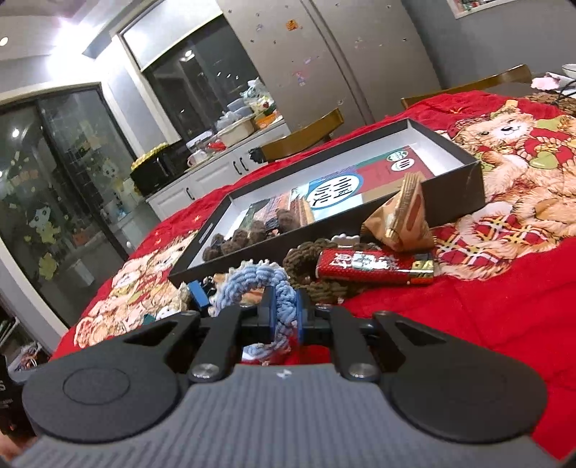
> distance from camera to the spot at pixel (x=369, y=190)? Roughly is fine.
Looks like 0.3 m.
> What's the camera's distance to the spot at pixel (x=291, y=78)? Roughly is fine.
The depth is 1.3 m.
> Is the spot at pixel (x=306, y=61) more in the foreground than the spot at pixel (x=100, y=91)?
Yes
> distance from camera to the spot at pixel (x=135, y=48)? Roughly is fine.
That's 1.8 m.
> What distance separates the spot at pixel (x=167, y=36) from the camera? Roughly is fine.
Maybe 1.8 m.
